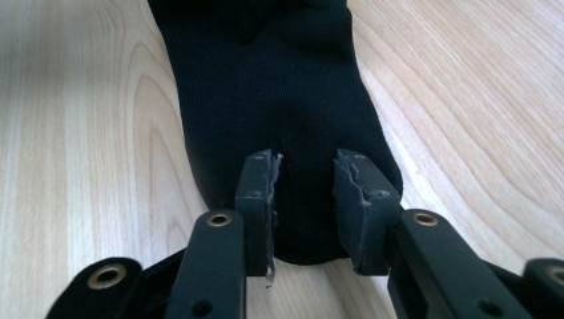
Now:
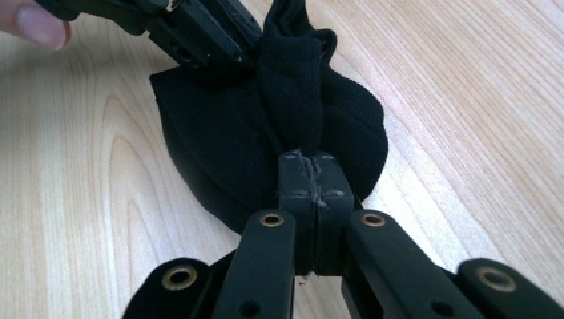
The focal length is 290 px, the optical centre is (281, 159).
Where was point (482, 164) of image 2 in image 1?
[485, 101]
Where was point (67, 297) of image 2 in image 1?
[87, 211]
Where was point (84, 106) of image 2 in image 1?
[112, 52]
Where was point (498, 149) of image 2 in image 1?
[500, 89]
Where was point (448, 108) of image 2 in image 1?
[455, 57]
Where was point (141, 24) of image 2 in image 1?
moved
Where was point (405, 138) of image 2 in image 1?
[415, 80]
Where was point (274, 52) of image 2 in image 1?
moved
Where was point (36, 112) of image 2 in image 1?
[64, 56]
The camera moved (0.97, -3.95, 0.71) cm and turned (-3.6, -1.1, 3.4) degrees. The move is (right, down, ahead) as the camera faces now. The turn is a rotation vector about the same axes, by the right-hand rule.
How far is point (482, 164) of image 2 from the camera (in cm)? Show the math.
Same point in image 1: (485, 101)
Lens distortion: small
Without the rotation = (485, 101) rotated by (3.6, 1.1, -3.4) degrees = (492, 68)
Disparity in y = 68 − 164 = -96 px
Pixels from centre = 68 − 159 = -91 px
Depth = (focal length × move down − pixels from centre × move ahead) ÷ disparity = (290 × (-3.95) − (-91) × 0.71) ÷ (-96) = (-1145.5 − (-64.61)) ÷ (-96) = -1080.89 ÷ (-96) = 11.3 cm
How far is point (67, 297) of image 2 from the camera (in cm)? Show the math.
Same point in image 1: (87, 211)
Lens distortion: small
Without the rotation = (87, 211) rotated by (3.6, 1.1, -3.4) degrees = (100, 203)
Disparity in y = 203 − 297 = -94 px
Pixels from centre = 203 − 159 = 44 px
Depth = (focal length × move down − pixels from centre × move ahead) ÷ disparity = (290 × (-3.95) − 44 × 0.71) ÷ (-94) = (-1145.5 − 31.24) ÷ (-94) = -1176.74 ÷ (-94) = 12.5 cm
